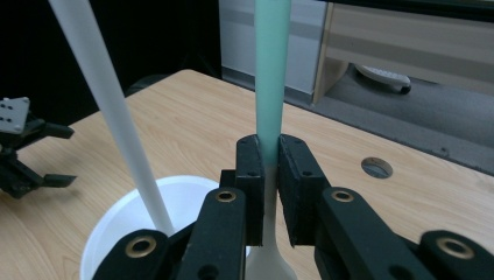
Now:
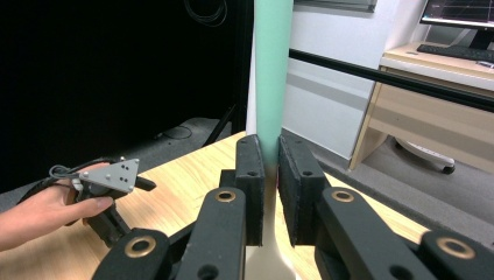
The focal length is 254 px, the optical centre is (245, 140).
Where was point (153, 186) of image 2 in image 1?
[70, 132]
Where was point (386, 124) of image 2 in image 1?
[342, 51]
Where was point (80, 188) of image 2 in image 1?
out of view
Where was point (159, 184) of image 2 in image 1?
[88, 136]
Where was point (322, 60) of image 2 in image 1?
out of view
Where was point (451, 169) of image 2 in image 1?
[407, 89]
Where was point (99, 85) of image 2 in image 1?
[23, 50]
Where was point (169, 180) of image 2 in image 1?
[98, 128]
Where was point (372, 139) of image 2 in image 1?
[332, 70]
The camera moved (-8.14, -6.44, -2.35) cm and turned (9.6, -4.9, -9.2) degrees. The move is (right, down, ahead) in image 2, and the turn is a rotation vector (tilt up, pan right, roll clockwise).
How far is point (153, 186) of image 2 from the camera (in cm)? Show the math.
Same point in image 1: (70, 132)
Lens distortion: small
Without the rotation = (70, 132) rotated by (-9.6, 4.9, 9.2) degrees = (100, 149)
Disparity in x = 100 - 153 = -53 px
Pixels from centre = 100 - 245 = -145 px
Depth = (focal length · move right - pixels from centre · move ahead) / disparity = (254 · (-8.14) - (-145) · (-2.35)) / (-53) = (-2067.56 - 340.75) / (-53) = -2408.31 / (-53) = 45.4 cm
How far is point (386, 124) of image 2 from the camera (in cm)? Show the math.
Same point in image 1: (342, 51)
Lens distortion: small
Without the rotation = (342, 51) rotated by (-9.6, 4.9, 9.2) degrees = (373, 112)
Disparity in x = 373 - 386 = -13 px
Pixels from centre = 373 - 245 = 128 px
Depth = (focal length · move right - pixels from centre · move ahead) / disparity = (254 · (-8.14) - 128 · (-2.35)) / (-13) = (-2067.56 - (-300.8)) / (-13) = -1766.76 / (-13) = 135.9 cm
